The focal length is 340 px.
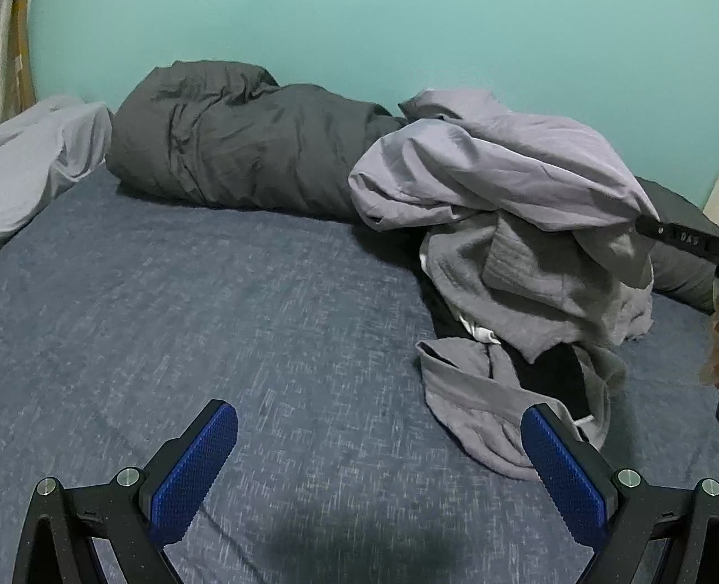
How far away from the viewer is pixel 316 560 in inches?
8.97

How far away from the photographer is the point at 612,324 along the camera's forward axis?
40.0 centimetres

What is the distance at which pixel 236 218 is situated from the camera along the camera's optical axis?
1.872 feet

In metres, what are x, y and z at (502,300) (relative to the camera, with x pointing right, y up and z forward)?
(0.176, -0.010, 0.398)

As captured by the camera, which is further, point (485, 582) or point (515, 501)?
point (515, 501)

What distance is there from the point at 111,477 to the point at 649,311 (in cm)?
90.2

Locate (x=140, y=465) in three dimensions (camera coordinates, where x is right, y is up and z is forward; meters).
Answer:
(-0.218, -0.168, 0.255)

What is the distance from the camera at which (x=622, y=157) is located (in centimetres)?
77.0

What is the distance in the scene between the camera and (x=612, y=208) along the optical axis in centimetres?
27.0

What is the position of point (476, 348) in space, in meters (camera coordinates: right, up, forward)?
(0.138, -0.067, 0.386)

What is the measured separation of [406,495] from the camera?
0.934 ft

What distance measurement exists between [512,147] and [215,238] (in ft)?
1.507

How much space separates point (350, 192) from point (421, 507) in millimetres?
424

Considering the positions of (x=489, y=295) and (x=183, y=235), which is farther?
(x=183, y=235)

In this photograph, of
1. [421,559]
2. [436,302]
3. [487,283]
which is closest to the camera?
[421,559]

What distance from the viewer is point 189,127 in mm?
524

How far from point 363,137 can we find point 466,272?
0.320 m

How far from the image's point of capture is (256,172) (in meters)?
0.538

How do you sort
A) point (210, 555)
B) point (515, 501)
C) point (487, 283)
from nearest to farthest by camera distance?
1. point (210, 555)
2. point (515, 501)
3. point (487, 283)

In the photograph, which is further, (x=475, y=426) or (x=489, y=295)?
(x=489, y=295)

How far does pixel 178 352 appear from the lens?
0.365 metres

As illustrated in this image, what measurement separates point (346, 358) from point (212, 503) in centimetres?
22.3

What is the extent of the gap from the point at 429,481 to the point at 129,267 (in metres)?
0.506
